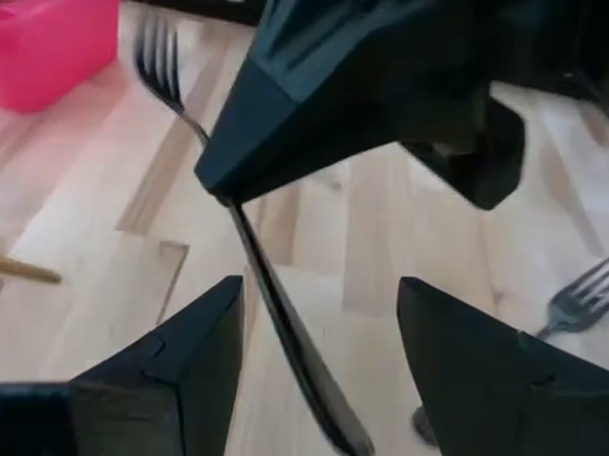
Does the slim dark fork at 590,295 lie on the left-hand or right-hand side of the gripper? right
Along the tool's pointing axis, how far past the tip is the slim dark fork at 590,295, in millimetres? approx. 129 millimetres
